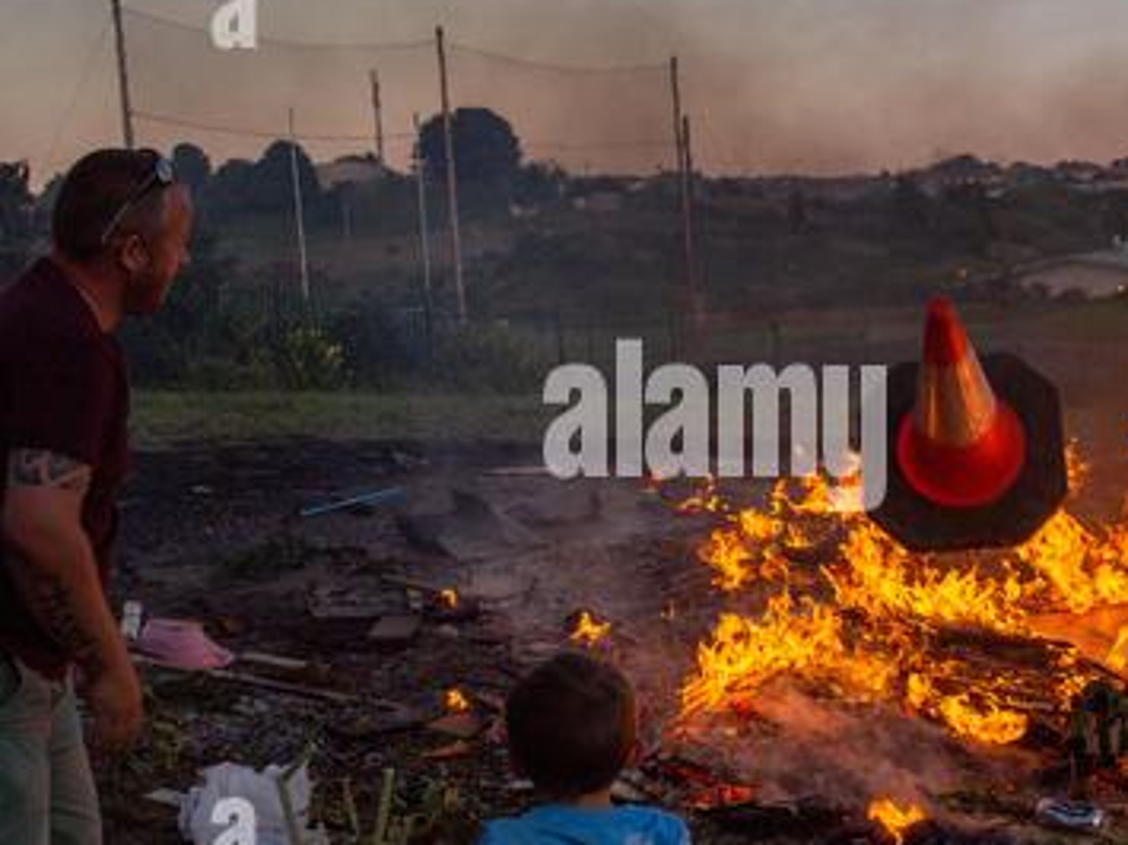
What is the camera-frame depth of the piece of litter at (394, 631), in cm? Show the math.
Edge pixels: (368, 631), (420, 629)
Physical size across the view ≈ 29.7 cm
Size in pixels = sqrt((420 - 368)^2 + (631 - 629)^2) = 52 px
Focal length ≈ 1400 px
Distance = focal length * physical size / size in pixels = 1400 * 29.7 / 52 = 799.6 cm
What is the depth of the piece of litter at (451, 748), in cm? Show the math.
Edge pixels: (426, 756), (471, 743)
Physical size across the view ≈ 21.3 cm
Size in pixels = sqrt((471 - 426)^2 + (756 - 743)^2) = 47 px
Distance = focal length * physical size / size in pixels = 1400 * 21.3 / 47 = 634.5 cm
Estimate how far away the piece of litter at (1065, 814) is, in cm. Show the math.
Edge pixels: (1034, 808), (1104, 819)
Physical size across the view ≈ 27.4 cm
Size in pixels = sqrt((1104 - 1034)^2 + (819 - 808)^2) = 71 px
Distance = focal length * physical size / size in pixels = 1400 * 27.4 / 71 = 540.3 cm
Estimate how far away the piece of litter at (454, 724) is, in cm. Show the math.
Edge pixels: (428, 725), (481, 725)
Physical size across the view ≈ 25.1 cm
Size in pixels = 481 - 428 = 53 px
Distance = focal length * physical size / size in pixels = 1400 * 25.1 / 53 = 663.0 cm
